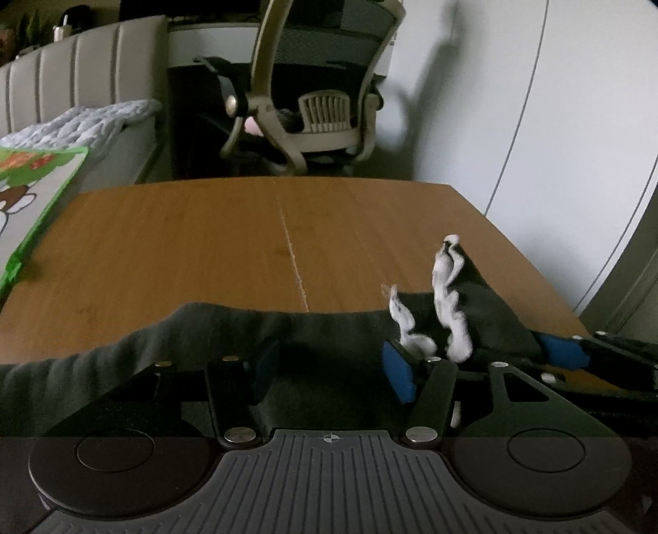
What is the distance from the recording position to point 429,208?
0.361 m

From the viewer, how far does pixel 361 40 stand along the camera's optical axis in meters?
0.719

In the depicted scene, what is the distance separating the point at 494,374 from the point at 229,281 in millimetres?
188

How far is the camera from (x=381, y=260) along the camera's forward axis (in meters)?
0.266

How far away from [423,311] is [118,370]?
170 mm

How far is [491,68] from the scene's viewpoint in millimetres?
635

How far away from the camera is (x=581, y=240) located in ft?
1.655

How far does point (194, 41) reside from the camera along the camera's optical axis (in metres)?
0.822

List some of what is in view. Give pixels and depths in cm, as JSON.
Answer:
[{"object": "dark grey garment", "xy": [206, 329], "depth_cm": 15.9}]

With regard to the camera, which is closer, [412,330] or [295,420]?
[295,420]

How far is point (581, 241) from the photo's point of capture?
19.86 inches

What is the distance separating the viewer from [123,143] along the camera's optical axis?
56.2 centimetres

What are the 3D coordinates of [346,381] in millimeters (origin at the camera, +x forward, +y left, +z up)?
(150, -8, -56)

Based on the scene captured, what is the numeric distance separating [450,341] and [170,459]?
0.134 meters

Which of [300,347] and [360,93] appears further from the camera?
[360,93]

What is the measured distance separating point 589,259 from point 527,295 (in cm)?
43.2

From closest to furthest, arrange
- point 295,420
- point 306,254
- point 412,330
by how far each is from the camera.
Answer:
point 295,420 < point 412,330 < point 306,254

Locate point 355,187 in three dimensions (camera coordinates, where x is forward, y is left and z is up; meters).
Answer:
(0.369, -0.030, 0.105)
